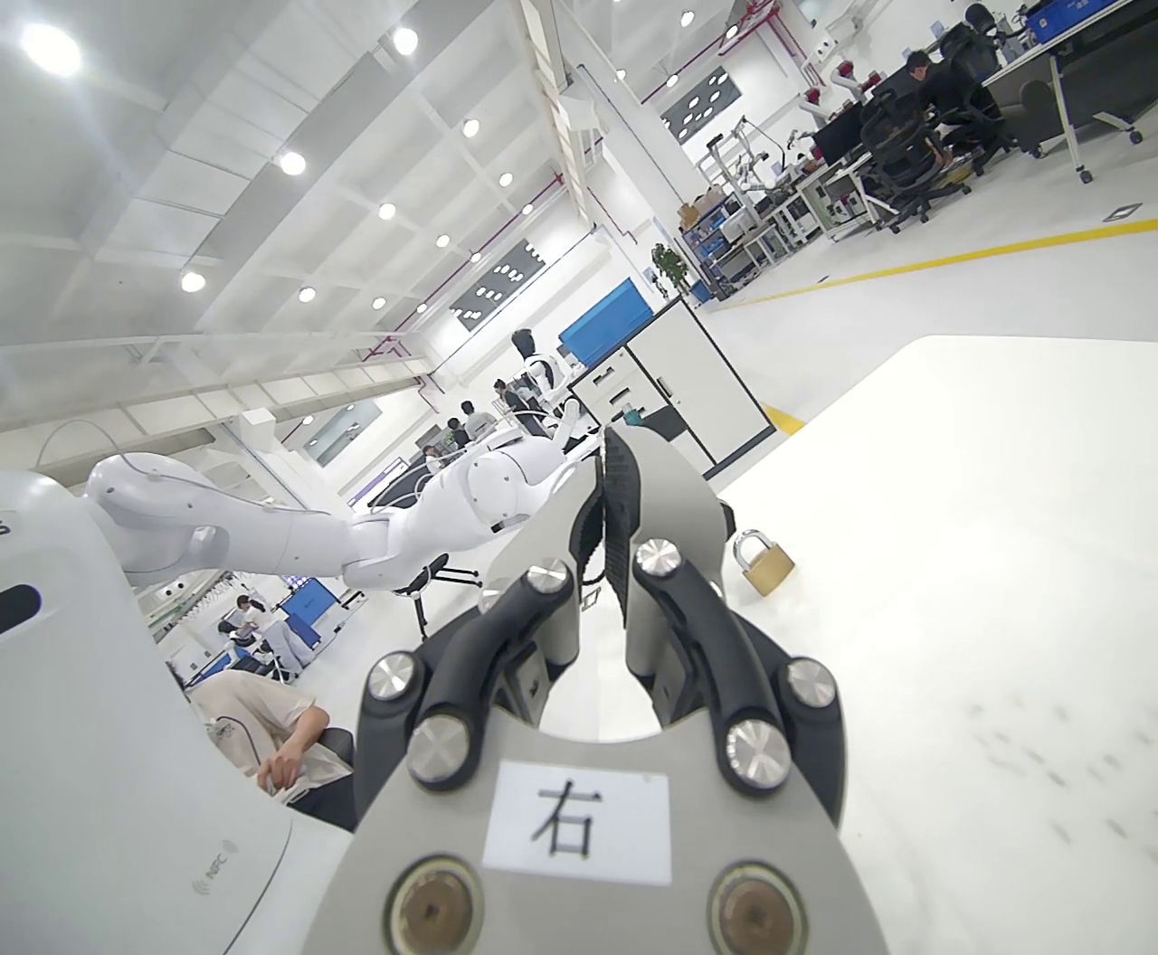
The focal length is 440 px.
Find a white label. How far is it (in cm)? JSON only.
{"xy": [556, 820], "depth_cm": 5.0}
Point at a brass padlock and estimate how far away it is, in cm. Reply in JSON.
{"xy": [773, 565], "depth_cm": 40.8}
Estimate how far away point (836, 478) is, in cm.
46.8
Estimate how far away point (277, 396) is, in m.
5.142
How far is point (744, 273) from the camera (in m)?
5.967
